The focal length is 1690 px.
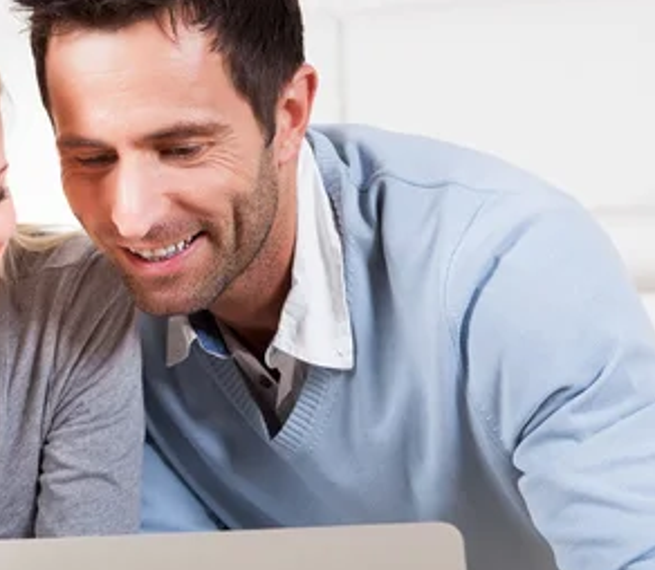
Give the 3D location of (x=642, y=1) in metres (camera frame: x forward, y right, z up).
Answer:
(3.43, 0.62, 0.56)

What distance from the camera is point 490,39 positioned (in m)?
3.37

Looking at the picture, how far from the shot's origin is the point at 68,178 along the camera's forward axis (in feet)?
5.08

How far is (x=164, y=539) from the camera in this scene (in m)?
1.03

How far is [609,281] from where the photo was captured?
1.49 metres

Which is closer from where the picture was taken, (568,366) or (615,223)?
(568,366)

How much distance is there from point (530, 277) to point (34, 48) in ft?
1.72

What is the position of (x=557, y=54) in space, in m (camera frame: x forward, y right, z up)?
(3.34, 0.44, 0.44)

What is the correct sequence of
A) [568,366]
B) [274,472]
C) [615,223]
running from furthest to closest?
[615,223] → [274,472] → [568,366]

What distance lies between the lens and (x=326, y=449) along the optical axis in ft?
5.35

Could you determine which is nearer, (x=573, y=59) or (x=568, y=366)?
(x=568, y=366)

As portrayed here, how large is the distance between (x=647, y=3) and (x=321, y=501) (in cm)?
200

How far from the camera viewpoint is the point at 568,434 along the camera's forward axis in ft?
4.66

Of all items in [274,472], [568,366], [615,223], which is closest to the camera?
[568,366]

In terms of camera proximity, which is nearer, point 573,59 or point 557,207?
point 557,207

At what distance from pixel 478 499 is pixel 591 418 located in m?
0.30

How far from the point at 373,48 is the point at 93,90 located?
1.97 meters

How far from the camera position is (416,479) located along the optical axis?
1.64 metres

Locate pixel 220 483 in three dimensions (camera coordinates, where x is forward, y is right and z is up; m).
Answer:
(1.76, -0.11, -0.21)

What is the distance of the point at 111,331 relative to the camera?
1.65 meters

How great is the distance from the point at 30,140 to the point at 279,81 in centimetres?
141

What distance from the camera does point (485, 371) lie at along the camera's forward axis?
1487 millimetres

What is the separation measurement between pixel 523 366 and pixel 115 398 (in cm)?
42
